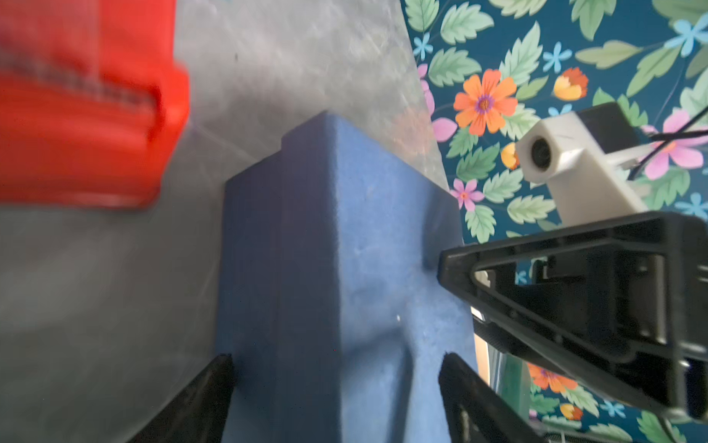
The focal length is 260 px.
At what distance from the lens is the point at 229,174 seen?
128mm

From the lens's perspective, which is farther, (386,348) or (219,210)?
(219,210)

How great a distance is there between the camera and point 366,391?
7.4 centimetres

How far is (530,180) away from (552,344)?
0.354ft

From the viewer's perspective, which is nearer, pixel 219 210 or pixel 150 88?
pixel 150 88

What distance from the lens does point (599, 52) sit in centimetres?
33.0

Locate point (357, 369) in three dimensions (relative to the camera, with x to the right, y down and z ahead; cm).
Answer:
(0.1, 3.9, 7.2)

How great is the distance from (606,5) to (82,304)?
1.701 ft

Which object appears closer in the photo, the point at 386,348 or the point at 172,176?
the point at 386,348

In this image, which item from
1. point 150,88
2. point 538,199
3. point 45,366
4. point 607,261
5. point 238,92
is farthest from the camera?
point 538,199

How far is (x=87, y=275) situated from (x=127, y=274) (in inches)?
0.43

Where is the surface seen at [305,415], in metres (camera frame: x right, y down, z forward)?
(-0.014, 0.050, 0.070)

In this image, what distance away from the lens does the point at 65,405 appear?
7.5cm

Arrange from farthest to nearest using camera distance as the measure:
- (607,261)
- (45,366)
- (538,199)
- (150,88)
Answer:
1. (538,199)
2. (607,261)
3. (45,366)
4. (150,88)

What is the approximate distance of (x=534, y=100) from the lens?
37.8 cm

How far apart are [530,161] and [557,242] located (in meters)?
0.083

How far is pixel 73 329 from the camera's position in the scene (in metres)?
0.078

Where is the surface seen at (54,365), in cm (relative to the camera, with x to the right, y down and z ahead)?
(-9.3, 4.2, 7.4)

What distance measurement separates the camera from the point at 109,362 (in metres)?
0.084

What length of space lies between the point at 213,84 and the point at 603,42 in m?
0.444

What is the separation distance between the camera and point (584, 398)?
527 mm

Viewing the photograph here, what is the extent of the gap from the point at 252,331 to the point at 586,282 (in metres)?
0.135

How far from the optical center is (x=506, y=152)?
16.42 inches
